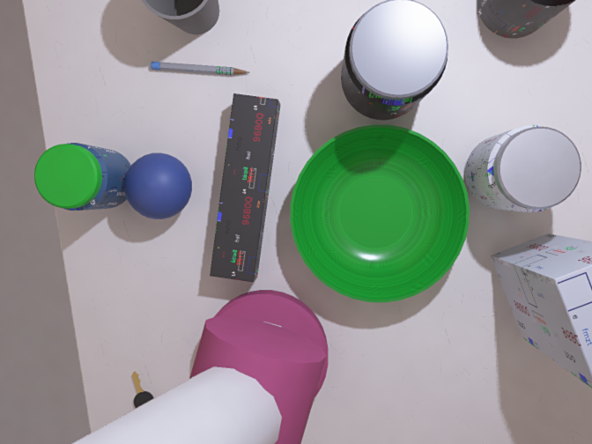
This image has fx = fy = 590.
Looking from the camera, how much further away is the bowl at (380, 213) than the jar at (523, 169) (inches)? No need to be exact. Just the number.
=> 4
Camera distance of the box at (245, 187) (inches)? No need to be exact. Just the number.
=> 23
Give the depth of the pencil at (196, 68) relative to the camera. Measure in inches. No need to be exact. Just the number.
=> 24
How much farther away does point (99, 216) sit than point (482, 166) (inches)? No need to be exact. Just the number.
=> 4
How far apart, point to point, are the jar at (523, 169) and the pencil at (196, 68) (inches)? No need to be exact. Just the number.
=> 13
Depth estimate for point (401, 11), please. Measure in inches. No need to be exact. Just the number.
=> 19
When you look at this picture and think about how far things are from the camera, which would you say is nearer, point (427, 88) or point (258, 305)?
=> point (427, 88)
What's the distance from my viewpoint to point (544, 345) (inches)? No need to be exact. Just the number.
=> 21
